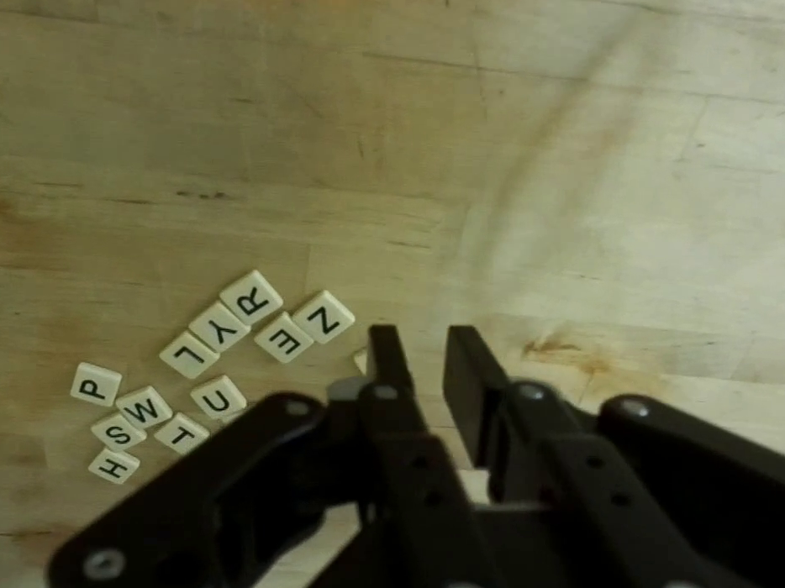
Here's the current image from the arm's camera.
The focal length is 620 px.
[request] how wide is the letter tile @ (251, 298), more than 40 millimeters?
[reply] no
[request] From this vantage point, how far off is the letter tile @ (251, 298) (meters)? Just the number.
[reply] 0.243
